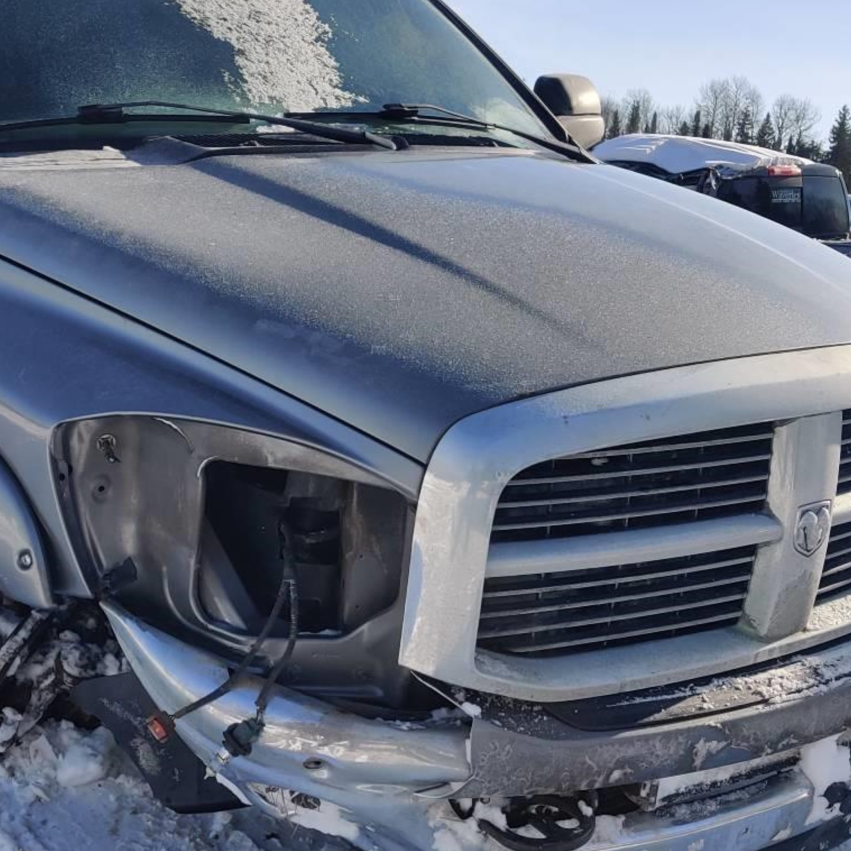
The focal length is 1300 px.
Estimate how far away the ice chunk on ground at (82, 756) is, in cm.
277.1
